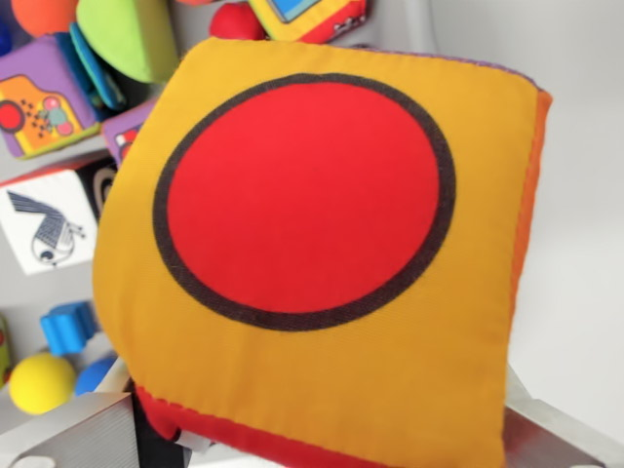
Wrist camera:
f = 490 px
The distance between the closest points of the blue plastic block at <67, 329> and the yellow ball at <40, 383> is 1.0 cm.
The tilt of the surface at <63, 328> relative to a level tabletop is 1°.
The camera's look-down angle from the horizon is 72°.
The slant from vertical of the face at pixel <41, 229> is 89°.
